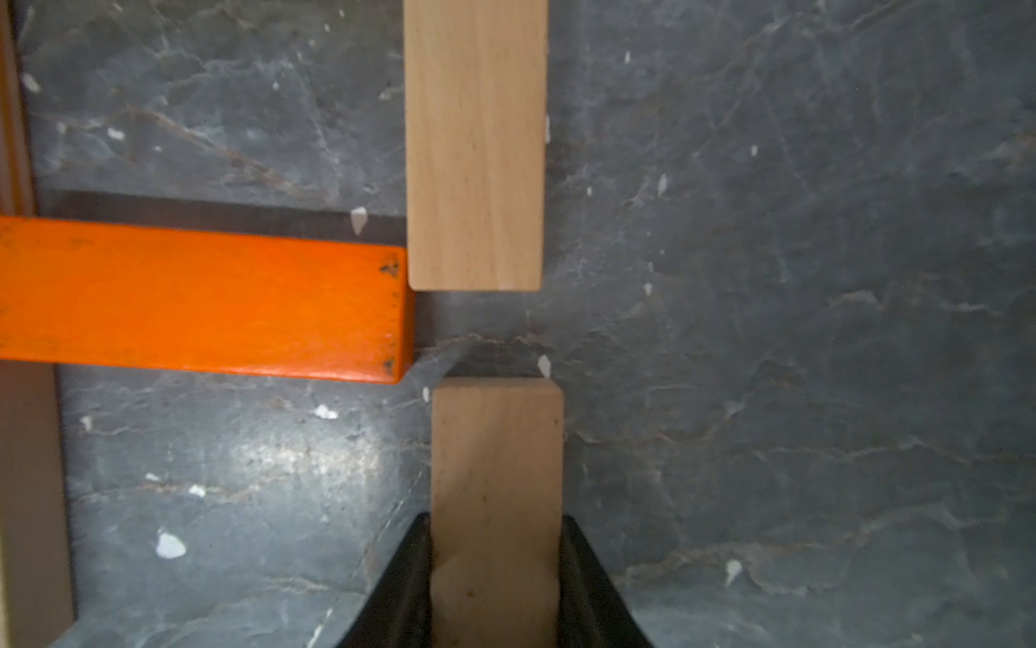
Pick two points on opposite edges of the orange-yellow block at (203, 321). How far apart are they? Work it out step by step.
Actual span ~ 2.8 cm
Opposite edges: (201, 370), (209, 233)
Span in the image = sqrt((209 - 201)**2 + (370 - 233)**2) = 137 px
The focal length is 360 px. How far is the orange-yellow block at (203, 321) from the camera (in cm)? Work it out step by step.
Depth = focal length * actual span / span in the image = 360 * 2.8 / 137 = 7.4 cm
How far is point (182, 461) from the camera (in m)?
0.095
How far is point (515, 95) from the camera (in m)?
0.073
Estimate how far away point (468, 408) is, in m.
0.079
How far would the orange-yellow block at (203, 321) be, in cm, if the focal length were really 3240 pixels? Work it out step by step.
Depth = focal length * actual span / span in the image = 3240 * 2.8 / 137 = 66.2 cm
